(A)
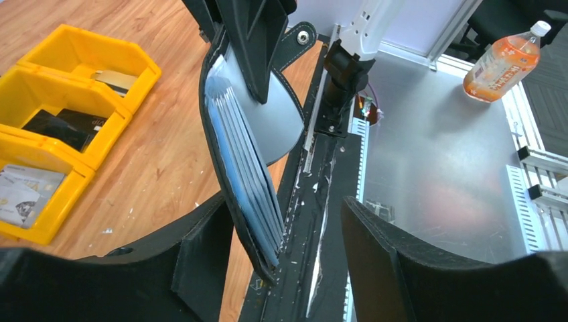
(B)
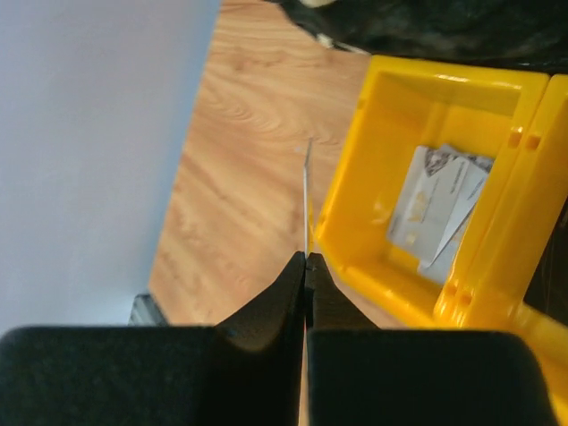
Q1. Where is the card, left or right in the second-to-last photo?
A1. Left.

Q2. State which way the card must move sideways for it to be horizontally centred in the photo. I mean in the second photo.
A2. Left.

